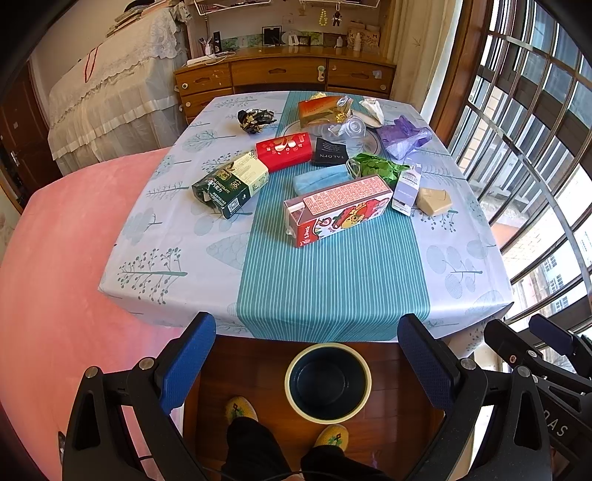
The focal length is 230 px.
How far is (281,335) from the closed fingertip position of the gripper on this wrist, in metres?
0.184

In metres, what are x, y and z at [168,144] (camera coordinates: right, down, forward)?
(-0.897, -0.716, 1.164)

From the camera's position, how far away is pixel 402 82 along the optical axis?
765mm

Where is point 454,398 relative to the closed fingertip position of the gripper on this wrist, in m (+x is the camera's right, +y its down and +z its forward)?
(0.052, 0.015, -0.076)

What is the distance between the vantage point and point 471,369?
0.200 feet

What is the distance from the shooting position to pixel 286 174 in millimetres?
365

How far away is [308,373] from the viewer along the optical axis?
2.580 ft

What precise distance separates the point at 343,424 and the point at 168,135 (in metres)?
1.804

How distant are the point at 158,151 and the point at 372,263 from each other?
833 millimetres

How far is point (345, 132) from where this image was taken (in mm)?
373

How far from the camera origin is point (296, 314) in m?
0.248

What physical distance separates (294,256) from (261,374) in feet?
2.337

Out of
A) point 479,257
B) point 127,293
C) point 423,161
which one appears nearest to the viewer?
point 127,293

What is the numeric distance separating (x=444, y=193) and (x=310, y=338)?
31.6 cm

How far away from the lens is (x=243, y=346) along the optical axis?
84.3 cm

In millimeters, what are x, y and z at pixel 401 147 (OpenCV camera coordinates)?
(183, -204, 374)

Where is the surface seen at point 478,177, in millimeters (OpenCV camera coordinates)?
(1132, -504, 1107)

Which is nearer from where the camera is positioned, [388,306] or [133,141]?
[388,306]

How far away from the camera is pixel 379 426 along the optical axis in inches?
26.59

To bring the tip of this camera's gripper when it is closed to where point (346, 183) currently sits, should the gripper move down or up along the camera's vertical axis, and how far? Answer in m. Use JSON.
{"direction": "up", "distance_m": 0.124}

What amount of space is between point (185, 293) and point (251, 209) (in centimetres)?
15.1

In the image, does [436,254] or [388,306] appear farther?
[436,254]

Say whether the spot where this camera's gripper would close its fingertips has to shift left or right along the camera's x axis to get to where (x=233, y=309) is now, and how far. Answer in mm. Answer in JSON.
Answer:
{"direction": "left", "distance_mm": 83}

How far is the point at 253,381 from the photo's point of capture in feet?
2.560

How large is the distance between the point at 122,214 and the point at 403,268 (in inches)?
27.81

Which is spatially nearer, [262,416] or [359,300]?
[359,300]

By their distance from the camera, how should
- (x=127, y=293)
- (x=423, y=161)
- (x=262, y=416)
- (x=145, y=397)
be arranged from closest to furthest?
(x=145, y=397) → (x=127, y=293) → (x=423, y=161) → (x=262, y=416)
